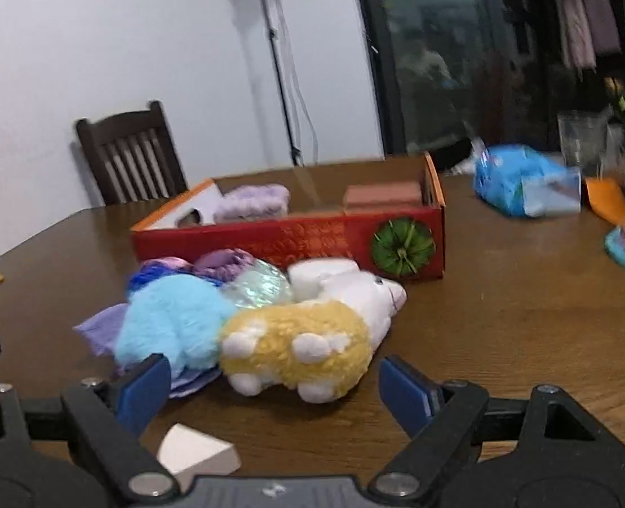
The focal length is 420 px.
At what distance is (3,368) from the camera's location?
0.33m

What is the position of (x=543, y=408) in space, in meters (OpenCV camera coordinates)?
(0.050, 0.032, 0.076)

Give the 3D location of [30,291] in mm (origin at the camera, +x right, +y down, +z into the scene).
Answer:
(-410, 54, 511)

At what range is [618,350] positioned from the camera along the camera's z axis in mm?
233

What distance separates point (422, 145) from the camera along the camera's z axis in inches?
79.90

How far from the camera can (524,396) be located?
0.22 metres

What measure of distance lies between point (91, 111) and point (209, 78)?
0.71 meters

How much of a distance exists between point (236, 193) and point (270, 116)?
1.51 m

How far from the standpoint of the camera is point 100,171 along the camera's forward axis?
37.34 inches

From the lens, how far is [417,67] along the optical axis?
1846 mm

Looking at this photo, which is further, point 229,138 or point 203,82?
point 229,138

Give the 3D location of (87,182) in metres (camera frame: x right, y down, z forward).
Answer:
(-0.596, -0.196, 0.995)

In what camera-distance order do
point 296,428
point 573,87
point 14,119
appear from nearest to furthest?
point 296,428 < point 14,119 < point 573,87

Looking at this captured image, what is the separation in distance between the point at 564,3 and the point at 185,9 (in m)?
2.51

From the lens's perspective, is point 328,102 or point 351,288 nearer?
point 351,288

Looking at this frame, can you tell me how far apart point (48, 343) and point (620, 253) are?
23.05 inches

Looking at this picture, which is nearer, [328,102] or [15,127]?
[15,127]

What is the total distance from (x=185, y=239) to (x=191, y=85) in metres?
1.28

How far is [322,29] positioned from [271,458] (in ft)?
6.25

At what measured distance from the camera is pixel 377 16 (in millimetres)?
1718

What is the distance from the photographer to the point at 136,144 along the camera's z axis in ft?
3.68

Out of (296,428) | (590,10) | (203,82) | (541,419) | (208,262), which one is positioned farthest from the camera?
(590,10)

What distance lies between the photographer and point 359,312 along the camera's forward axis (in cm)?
25.9
